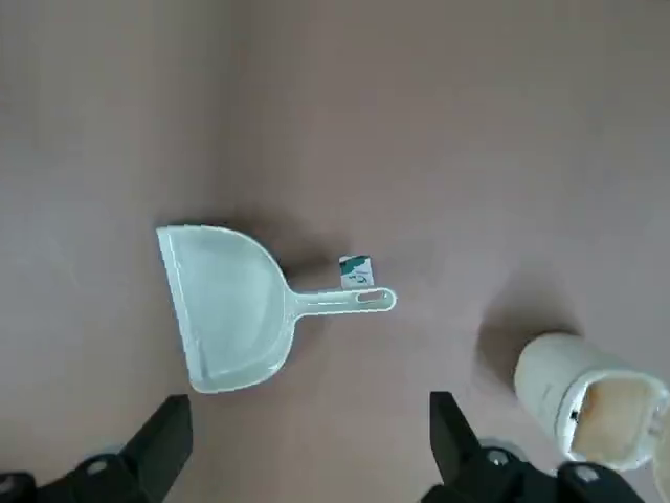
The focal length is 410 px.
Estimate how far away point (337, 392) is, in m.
0.596
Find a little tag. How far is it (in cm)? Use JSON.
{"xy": [354, 270], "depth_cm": 54.3}
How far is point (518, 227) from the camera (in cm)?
56.6
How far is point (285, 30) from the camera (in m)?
0.503
